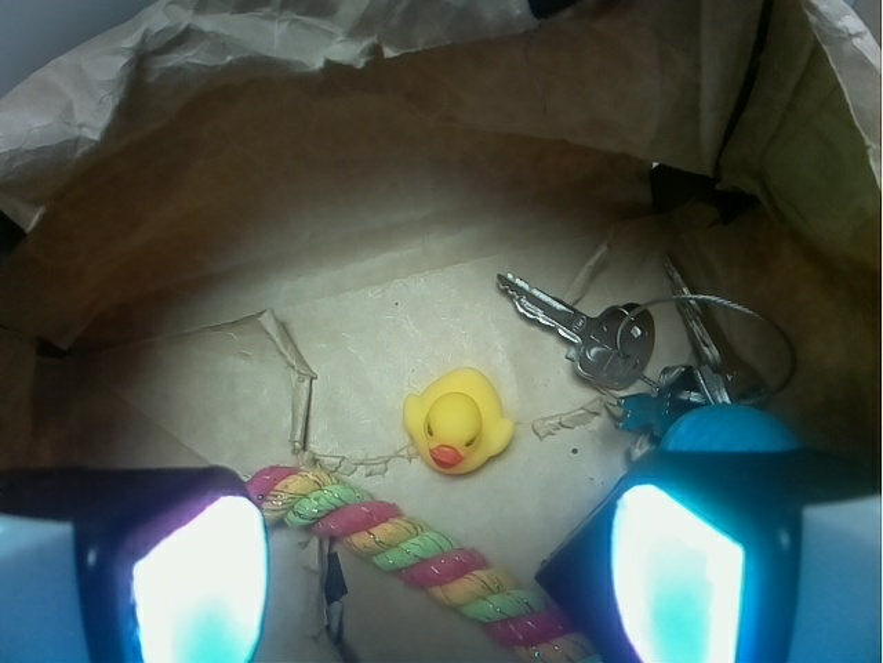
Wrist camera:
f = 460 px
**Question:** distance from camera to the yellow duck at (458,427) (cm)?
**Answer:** 13.4 centimeters

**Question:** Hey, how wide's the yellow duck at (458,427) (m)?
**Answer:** 0.030 meters

